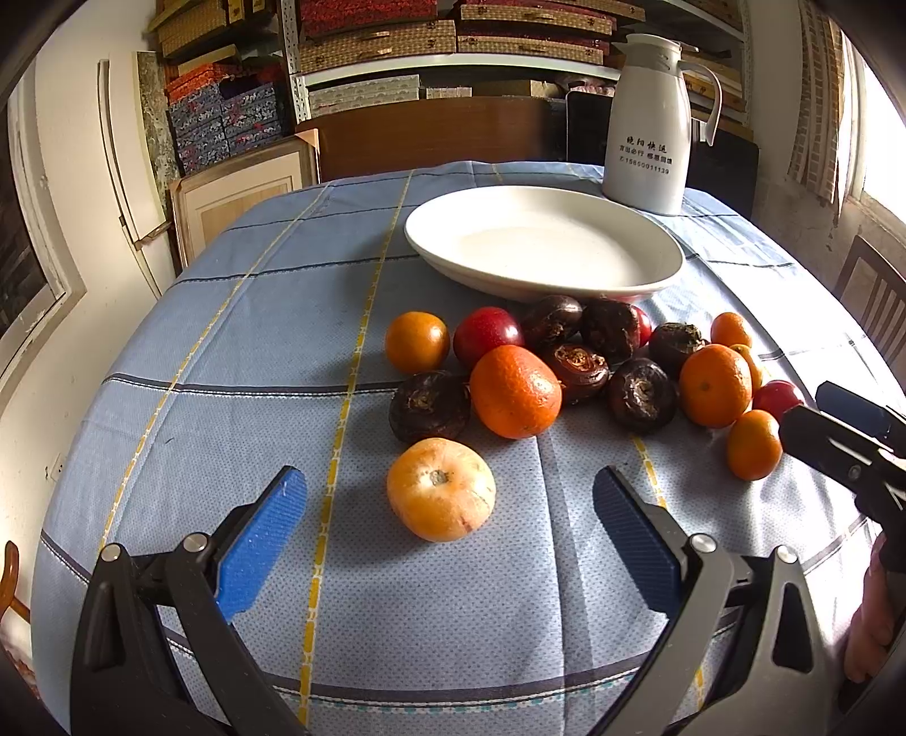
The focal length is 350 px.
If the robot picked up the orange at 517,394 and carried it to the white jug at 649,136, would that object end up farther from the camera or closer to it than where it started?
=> farther
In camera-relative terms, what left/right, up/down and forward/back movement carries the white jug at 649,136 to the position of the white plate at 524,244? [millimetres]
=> 215 mm left, then 214 mm down, then 36 mm back
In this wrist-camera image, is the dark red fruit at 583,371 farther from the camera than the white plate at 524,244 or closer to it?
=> closer
